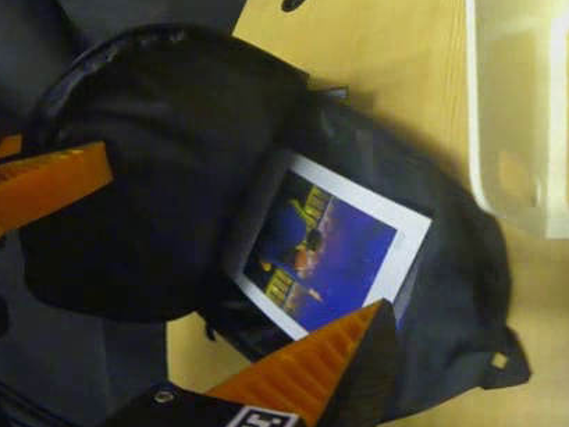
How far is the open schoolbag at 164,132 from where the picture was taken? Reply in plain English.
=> The camera is separated from the open schoolbag at 164,132 by 0.303m.
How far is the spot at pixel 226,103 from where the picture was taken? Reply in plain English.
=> The camera is separated from the spot at pixel 226,103 by 0.318m.
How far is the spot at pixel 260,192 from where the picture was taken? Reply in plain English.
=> The camera is separated from the spot at pixel 260,192 by 0.453m.
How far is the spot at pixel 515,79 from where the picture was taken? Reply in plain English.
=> The camera is separated from the spot at pixel 515,79 by 0.233m.
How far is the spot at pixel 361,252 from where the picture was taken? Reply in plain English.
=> The camera is separated from the spot at pixel 361,252 by 0.342m.
